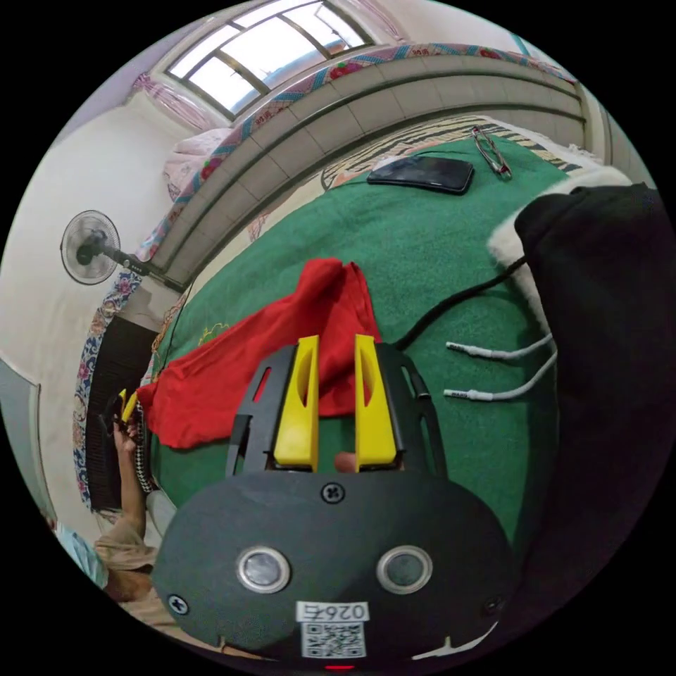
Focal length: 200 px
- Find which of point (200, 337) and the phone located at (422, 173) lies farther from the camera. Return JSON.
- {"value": "point (200, 337)"}
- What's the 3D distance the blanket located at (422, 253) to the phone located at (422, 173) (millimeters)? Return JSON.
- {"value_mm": 193}
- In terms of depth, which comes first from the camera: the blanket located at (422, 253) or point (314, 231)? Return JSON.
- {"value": "blanket located at (422, 253)"}
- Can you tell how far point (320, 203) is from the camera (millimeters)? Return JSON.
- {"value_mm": 395}
